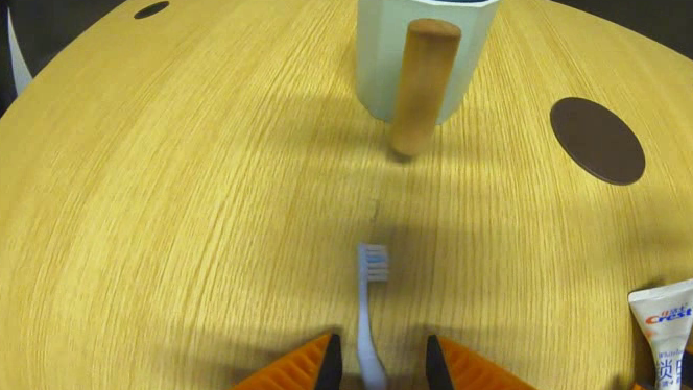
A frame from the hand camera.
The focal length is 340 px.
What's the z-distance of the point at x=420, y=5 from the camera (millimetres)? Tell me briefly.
Estimated at 136 mm.
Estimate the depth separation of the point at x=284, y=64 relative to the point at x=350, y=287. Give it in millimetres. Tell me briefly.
Around 92 mm, I think.
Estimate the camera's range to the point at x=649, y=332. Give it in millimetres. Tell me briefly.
It's roughly 118 mm from the lens.
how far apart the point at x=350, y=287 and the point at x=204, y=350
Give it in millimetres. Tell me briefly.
Somewhere around 90 mm.
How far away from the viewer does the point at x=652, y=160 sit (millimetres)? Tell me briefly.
It's about 195 mm away.
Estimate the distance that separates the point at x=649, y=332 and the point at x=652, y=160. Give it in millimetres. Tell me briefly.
About 172 mm.
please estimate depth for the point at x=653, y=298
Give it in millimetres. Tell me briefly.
Maybe 130 mm.
